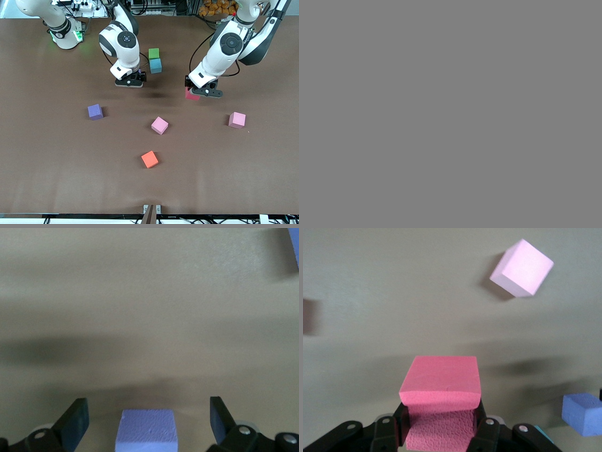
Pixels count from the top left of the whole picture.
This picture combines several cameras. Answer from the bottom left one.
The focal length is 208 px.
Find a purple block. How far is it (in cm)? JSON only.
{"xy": [146, 431], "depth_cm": 20.9}
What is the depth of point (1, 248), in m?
0.22
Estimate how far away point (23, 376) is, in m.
0.23
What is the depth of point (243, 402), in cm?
25.1
